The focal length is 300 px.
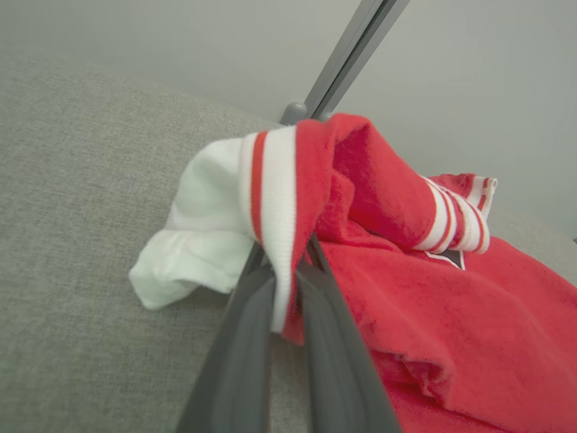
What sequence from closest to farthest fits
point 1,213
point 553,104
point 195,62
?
1. point 1,213
2. point 195,62
3. point 553,104

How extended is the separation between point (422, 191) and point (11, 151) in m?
0.214

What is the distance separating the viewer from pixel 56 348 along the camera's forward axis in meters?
0.109

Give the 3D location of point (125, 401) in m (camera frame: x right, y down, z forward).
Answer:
(-0.061, 0.069, 0.108)

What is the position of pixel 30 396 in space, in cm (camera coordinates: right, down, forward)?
(-8.9, 6.3, 9.8)

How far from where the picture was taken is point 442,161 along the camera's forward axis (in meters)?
0.658

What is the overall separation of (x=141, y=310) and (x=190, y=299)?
21 millimetres

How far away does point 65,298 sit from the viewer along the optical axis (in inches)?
4.69

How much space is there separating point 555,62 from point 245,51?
53.0 centimetres

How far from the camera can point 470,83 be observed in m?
0.509

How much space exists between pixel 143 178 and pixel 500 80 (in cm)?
61.1

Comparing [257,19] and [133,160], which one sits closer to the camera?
[133,160]

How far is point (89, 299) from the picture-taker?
122mm

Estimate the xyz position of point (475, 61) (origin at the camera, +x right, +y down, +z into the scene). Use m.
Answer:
(0.318, -0.264, 0.477)

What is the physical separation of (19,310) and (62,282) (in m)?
0.017

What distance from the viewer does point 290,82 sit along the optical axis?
50.9 centimetres

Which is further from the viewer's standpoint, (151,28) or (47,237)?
(151,28)

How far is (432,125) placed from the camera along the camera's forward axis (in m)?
0.584

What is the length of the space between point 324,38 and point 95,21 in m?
0.354

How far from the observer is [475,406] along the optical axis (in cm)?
13.8

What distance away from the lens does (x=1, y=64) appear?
18.3cm

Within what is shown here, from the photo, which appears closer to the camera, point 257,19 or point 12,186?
point 12,186

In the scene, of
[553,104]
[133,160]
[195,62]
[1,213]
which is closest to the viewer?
[1,213]
